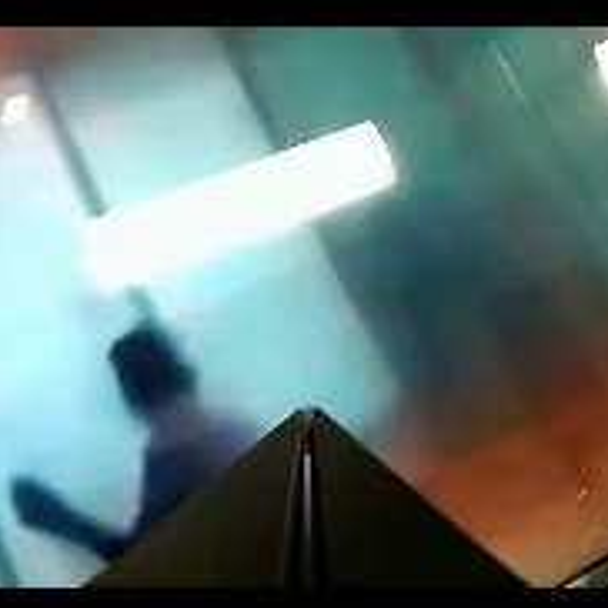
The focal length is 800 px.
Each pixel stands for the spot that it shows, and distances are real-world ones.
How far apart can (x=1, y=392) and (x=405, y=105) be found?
354mm

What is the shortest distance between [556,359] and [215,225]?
26.4 centimetres

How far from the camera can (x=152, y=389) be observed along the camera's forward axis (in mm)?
521

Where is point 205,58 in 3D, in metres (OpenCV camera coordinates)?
(-0.071, -0.176, 0.577)

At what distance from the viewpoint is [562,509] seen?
557 mm

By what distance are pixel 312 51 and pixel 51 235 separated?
0.235m

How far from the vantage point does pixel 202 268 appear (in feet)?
1.802

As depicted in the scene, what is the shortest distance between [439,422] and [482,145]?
0.216 meters

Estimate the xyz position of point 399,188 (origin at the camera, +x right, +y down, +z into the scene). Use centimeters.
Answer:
(7.0, -8.5, 59.2)

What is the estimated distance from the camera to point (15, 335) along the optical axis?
514mm

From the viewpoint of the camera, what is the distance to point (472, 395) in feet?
1.858

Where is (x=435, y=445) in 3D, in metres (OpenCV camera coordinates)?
(0.090, 0.098, 0.551)

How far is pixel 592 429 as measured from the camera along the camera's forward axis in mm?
578

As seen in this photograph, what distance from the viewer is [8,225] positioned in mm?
522

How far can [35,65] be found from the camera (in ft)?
1.800

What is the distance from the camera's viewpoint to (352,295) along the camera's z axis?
22.35 inches

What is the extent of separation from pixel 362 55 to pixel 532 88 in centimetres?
14.0

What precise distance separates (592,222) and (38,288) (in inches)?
16.36
